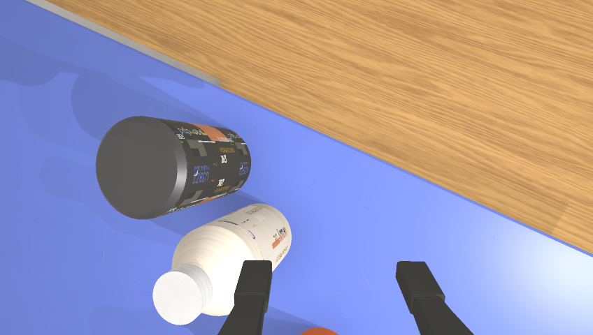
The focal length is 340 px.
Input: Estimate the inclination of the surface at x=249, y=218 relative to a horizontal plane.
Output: 90 deg
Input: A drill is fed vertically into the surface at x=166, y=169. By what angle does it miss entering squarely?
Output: 0 deg
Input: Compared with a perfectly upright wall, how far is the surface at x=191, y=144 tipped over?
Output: 0 deg
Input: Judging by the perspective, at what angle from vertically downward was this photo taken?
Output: 13 deg
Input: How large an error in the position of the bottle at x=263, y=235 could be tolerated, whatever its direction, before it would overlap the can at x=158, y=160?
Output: 17 millimetres
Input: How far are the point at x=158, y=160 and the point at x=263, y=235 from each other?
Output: 93 millimetres
